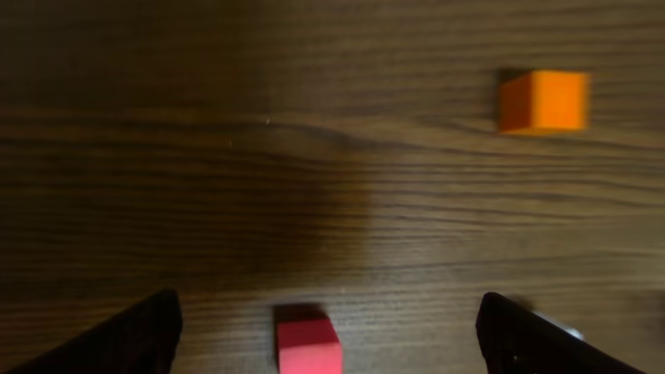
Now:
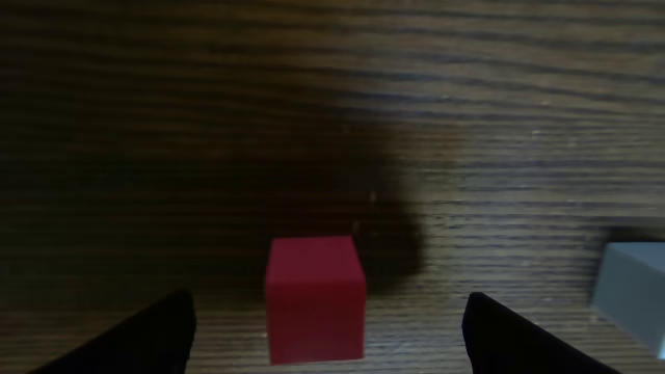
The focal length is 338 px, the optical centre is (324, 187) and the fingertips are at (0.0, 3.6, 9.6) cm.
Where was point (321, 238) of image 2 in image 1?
[309, 322]
